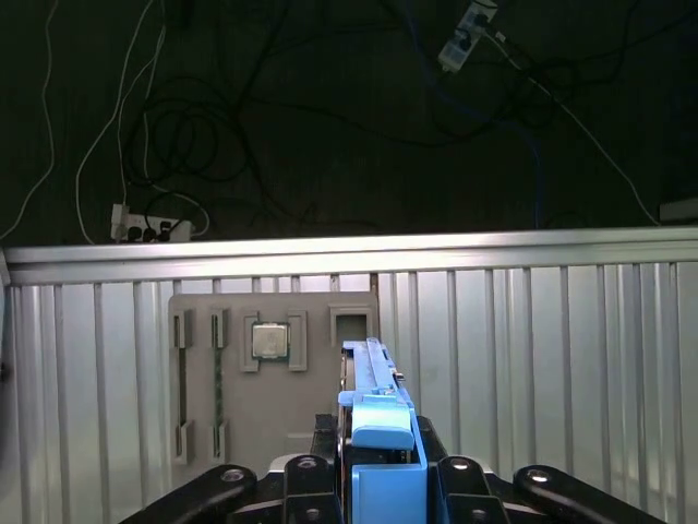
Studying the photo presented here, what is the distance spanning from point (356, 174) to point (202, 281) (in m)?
0.905

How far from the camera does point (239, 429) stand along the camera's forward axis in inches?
16.75

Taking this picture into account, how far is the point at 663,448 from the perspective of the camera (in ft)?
1.474

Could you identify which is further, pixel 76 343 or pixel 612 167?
pixel 612 167

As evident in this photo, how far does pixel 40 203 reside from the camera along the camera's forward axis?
4.098 ft

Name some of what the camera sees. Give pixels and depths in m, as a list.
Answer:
- disk (369, 377): 0.175 m
- processor chip (269, 341): 0.415 m
- grey tray (218, 437): 0.407 m

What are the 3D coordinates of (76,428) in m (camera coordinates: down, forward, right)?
(0.161, 0.427, -0.272)

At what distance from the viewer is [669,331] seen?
0.451 m

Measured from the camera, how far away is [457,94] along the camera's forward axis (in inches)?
50.52

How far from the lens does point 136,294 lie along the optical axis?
43.0 cm

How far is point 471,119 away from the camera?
128.8 cm

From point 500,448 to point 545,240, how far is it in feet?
0.719

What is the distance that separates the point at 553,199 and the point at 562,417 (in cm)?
101.8

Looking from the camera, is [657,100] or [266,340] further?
[657,100]

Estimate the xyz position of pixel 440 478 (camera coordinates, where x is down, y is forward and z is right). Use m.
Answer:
(0.054, 0.111, 0.023)

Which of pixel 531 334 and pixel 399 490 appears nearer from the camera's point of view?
pixel 399 490

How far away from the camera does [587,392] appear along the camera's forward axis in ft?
1.464

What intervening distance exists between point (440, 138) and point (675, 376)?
976mm
